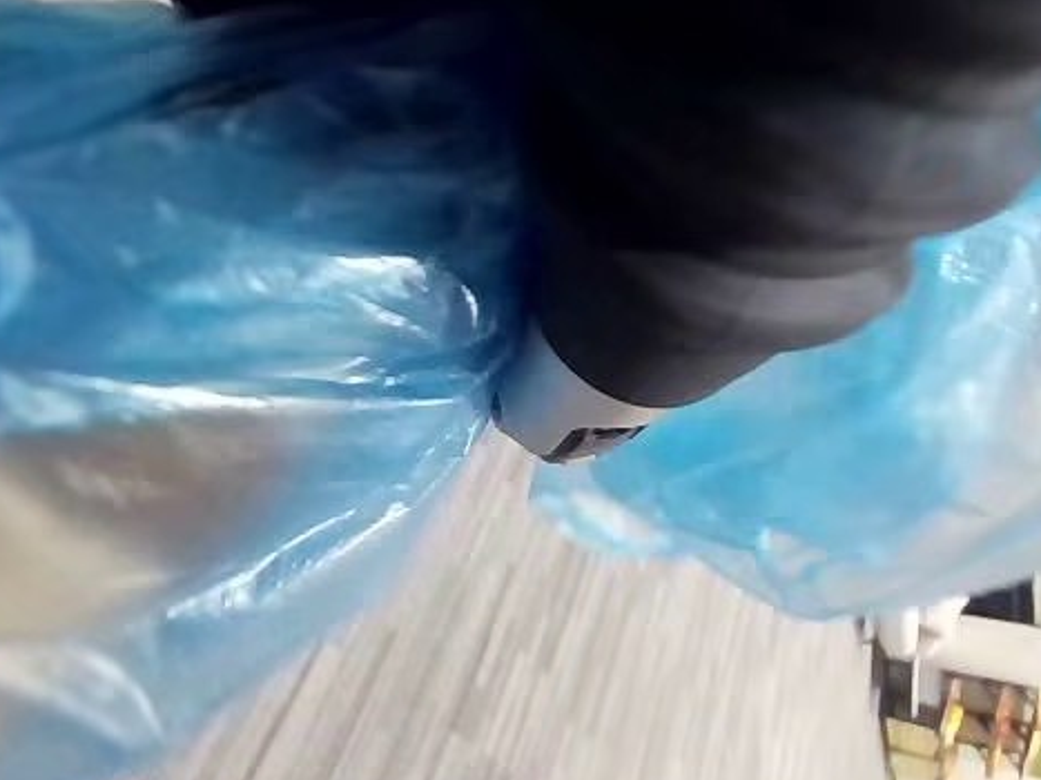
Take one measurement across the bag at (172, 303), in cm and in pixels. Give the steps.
Real size ≈ 11.3 cm
Endpoints: (172, 16), (172, 738)
Size in the image = 738 - 16 = 722 px
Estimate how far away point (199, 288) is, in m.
0.085
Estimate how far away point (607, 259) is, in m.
0.070
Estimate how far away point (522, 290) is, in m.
0.090
